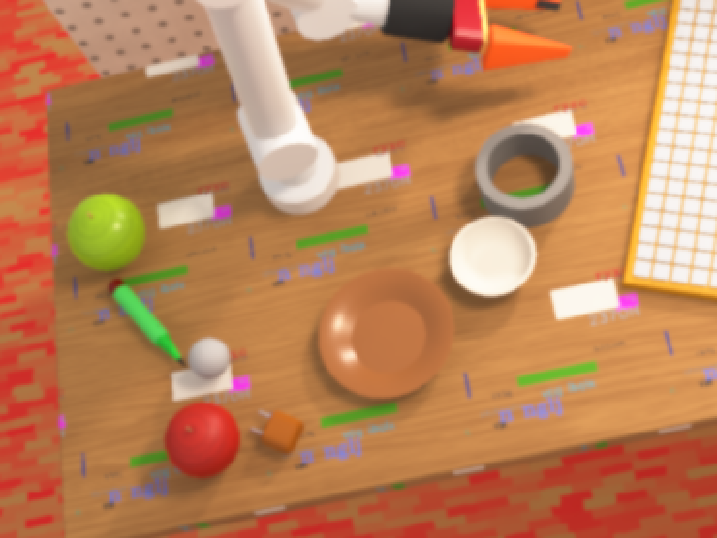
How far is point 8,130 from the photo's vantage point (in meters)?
2.369

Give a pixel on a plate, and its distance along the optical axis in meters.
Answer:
(386, 333), 1.247 meters

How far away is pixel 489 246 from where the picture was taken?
1.261 meters

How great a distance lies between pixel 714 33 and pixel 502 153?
0.873 ft

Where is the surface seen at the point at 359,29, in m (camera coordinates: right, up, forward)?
(0.001, 0.280, 1.407)

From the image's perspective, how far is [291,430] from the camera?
120.7 cm

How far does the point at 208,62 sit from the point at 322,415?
1.528 feet

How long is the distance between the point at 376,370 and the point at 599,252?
10.29 inches

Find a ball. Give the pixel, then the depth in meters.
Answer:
(208, 358), 1.238 meters

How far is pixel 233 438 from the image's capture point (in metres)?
1.193

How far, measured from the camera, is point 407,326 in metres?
1.245

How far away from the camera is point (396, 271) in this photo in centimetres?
125.6

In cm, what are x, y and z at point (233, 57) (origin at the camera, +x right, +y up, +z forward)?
(-11.2, 19.1, 108.6)

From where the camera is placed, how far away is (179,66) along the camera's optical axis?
56.71 inches

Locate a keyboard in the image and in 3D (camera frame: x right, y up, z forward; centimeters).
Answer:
(716, 120), at (37.7, 15.6, 125.1)

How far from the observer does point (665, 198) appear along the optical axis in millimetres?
1229
